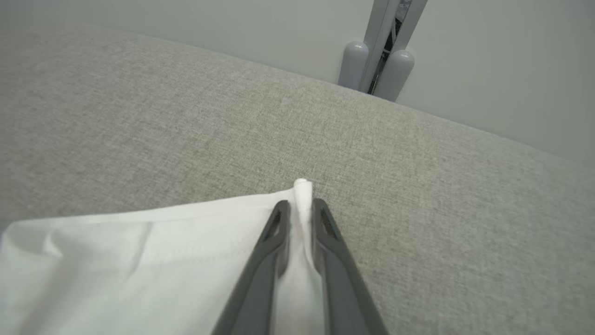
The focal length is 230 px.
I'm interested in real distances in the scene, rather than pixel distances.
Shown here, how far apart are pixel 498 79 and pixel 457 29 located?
3.82 inches

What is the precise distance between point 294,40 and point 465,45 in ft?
0.830

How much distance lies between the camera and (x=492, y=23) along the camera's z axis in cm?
27.0

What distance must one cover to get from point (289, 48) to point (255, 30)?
6.5cm

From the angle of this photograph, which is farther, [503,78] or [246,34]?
[246,34]

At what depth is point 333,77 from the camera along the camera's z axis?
1.362 feet

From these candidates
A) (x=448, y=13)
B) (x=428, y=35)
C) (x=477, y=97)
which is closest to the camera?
(x=448, y=13)

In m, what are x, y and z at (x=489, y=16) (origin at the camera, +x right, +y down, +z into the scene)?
(0.234, -0.206, 0.265)

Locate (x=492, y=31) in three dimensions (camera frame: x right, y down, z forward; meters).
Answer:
(0.246, -0.195, 0.276)

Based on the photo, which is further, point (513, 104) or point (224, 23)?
point (224, 23)

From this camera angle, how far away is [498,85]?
32.4 cm

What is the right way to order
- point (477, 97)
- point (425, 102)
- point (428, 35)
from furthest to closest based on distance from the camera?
point (425, 102) → point (477, 97) → point (428, 35)

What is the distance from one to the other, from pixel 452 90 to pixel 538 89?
0.107 metres

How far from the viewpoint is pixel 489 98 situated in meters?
0.345

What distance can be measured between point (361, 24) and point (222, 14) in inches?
9.43

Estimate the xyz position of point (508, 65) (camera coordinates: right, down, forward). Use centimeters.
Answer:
(28.7, -16.3, 29.7)

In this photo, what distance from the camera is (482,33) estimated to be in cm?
28.3

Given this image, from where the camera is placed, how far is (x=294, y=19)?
0.354m

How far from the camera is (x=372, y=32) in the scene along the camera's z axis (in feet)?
1.084

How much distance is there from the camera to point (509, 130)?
1.214 feet

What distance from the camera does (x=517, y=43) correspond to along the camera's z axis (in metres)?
0.273

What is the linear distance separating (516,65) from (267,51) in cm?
38.2
